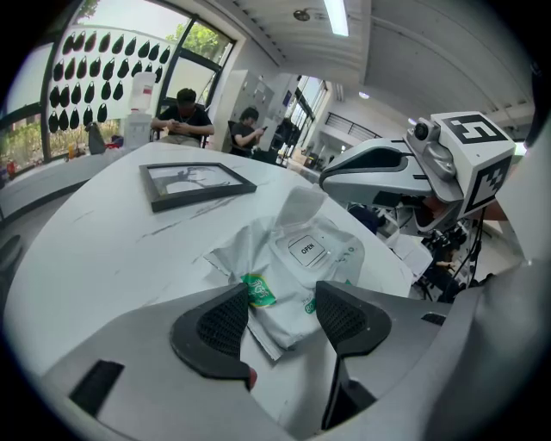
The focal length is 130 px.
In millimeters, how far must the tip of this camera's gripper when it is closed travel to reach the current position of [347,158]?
138

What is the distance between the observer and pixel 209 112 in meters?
1.792

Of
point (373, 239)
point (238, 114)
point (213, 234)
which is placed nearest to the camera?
point (213, 234)

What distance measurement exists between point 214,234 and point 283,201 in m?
0.194

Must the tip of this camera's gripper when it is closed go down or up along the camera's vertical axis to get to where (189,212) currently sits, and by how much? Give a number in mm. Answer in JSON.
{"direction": "up", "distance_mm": 63}

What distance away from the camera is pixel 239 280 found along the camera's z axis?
114mm

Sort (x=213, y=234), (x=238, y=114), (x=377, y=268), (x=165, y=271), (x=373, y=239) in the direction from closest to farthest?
1. (x=165, y=271)
2. (x=213, y=234)
3. (x=377, y=268)
4. (x=373, y=239)
5. (x=238, y=114)

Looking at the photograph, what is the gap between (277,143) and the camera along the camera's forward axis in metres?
3.529

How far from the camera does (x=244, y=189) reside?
26.0 cm

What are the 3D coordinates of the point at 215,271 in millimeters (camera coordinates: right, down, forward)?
(-60, 49, 109)

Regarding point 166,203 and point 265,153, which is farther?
point 265,153

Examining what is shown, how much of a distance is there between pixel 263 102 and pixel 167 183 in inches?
111.56

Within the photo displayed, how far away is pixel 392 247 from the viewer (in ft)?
4.797

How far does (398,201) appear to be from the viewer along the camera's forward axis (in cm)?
9.3

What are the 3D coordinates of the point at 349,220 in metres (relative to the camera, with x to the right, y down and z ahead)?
(0.233, 0.006, 0.401)

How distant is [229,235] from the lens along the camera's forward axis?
0.506 feet

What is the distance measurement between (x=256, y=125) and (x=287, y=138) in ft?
5.563

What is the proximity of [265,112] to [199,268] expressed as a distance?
3.044 m

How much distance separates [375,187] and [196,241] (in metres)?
0.184

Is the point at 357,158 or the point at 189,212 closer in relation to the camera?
the point at 357,158

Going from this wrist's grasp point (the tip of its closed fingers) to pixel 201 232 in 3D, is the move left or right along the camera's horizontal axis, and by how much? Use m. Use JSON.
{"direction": "left", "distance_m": 0.100}

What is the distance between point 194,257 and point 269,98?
3099mm

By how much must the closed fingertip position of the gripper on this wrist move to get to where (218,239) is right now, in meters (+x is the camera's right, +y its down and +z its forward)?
(-0.079, -0.029, 0.032)

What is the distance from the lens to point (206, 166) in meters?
0.285

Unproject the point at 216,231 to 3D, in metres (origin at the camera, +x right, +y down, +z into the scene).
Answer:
(-0.078, 0.015, 0.151)

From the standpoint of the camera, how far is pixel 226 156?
46.8 cm
